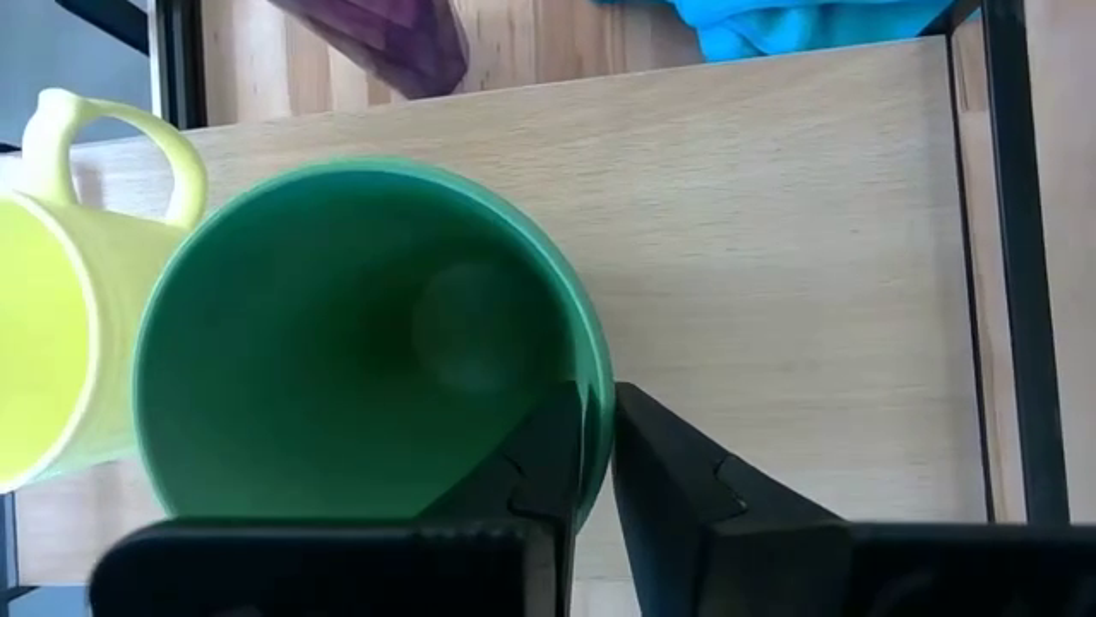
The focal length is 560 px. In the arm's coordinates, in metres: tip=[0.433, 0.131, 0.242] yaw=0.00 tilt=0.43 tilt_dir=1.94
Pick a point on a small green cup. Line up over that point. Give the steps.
Small green cup: at (370, 319)
Where the gripper would land: (624, 375)
Error right in the picture ≈ -0.066 m
Error up in the picture ≈ 0.019 m
Picture right, in the arm's axes = (cos(yaw), sin(yaw)) = (cos(0.00), sin(0.00)) = (1.000, 0.000)
Picture up, in the arm's axes = (-sin(yaw), cos(yaw)) = (0.000, 1.000)
Move = error right × picture right + error up × picture up = -0.066 × (1.000, 0.000) + 0.019 × (0.000, 1.000) = (-0.066, 0.019) m
New position = tip + move = (0.433, 0.131) + (-0.066, 0.019) = (0.367, 0.150) m
Length of the move = √((-0.066)² + 0.019²) = 0.069 m
Lined up before moving (within 0.02 m)? 0.069 ≥ 0.02, so no
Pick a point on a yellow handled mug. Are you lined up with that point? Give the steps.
Yellow handled mug: at (86, 256)
Where the gripper would land: (624, 375)
Error right in the picture ≈ -0.145 m
Error up in the picture ≈ 0.037 m
Picture right, in the arm's axes = (cos(yaw), sin(yaw)) = (cos(0.00), sin(0.00)) = (1.000, 0.000)
Picture up, in the arm's axes = (-sin(yaw), cos(yaw)) = (0.000, 1.000)
Move = error right × picture right + error up × picture up = -0.145 × (1.000, 0.000) + 0.037 × (0.000, 1.000) = (-0.145, 0.037) m
New position = tip + move = (0.433, 0.131) + (-0.145, 0.037) = (0.288, 0.168) m
Length of the move = √((-0.145)² + 0.037²) = 0.150 m
Lined up (within 0.02 m)? 0.150 ≥ 0.02, so no
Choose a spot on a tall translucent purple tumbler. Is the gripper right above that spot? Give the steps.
Tall translucent purple tumbler: at (398, 35)
Where the gripper would land: (624, 375)
Error right in the picture ≈ -0.121 m
Error up in the picture ≈ 0.177 m
Picture right, in the arm's axes = (cos(yaw), sin(yaw)) = (cos(0.00), sin(0.00)) = (1.000, 0.000)
Picture up, in the arm's axes = (-sin(yaw), cos(yaw)) = (0.000, 1.000)
Move = error right × picture right + error up × picture up = -0.121 × (1.000, 0.000) + 0.177 × (0.000, 1.000) = (-0.121, 0.177) m
New position = tip + move = (0.433, 0.131) + (-0.121, 0.177) = (0.312, 0.308) m
Length of the move = √((-0.121)² + 0.177²) = 0.214 m
Lined up (within 0.02 m)? 0.214 ≥ 0.02, so no
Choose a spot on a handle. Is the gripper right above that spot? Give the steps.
Handle: at (65, 112)
Where the gripper would land: (624, 375)
Error right in the picture ≈ -0.162 m
Error up in the picture ≈ 0.082 m
Picture right, in the arm's axes = (cos(yaw), sin(yaw)) = (cos(0.00), sin(0.00)) = (1.000, 0.000)
Picture up, in the arm's axes = (-sin(yaw), cos(yaw)) = (0.000, 1.000)
Move = error right × picture right + error up × picture up = -0.162 × (1.000, 0.000) + 0.082 × (0.000, 1.000) = (-0.162, 0.082) m
New position = tip + move = (0.433, 0.131) + (-0.162, 0.082) = (0.271, 0.213) m
Length of the move = √((-0.162)² + 0.082²) = 0.182 m
Lined up (within 0.02 m)? 0.182 ≥ 0.02, so no
